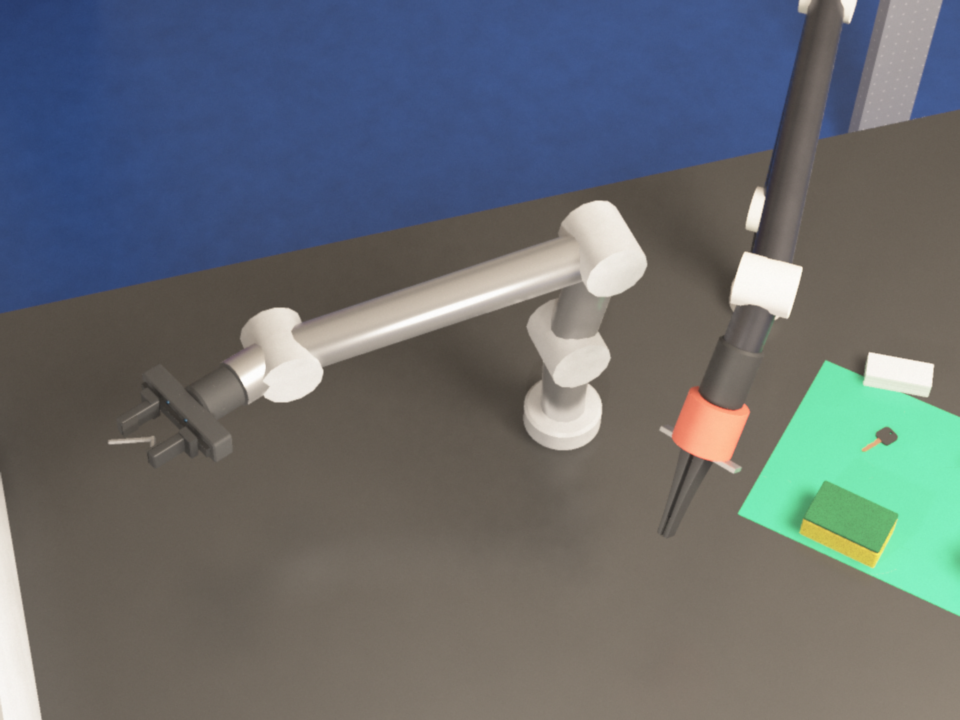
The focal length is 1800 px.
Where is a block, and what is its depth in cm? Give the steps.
Pixel: (898, 374)
Edges: (865, 368), (931, 380)
Size in the image = sqrt((931 - 865)^2 + (380 - 368)^2) = 67 px
Real size ≈ 8.6 cm
Depth = focal length * real size / size in the image = 1800 * 8.6 / 67 = 231.0 cm
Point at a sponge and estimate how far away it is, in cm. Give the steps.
Pixel: (849, 523)
Edges: (810, 505), (887, 541)
Size in the image = sqrt((887 - 810)^2 + (541 - 505)^2) = 85 px
Real size ≈ 10.1 cm
Depth = focal length * real size / size in the image = 1800 * 10.1 / 85 = 213.9 cm
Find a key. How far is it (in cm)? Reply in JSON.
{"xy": [882, 438], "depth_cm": 229.9}
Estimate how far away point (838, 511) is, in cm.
218.7
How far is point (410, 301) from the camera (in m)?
2.07
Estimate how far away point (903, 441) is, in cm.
230.1
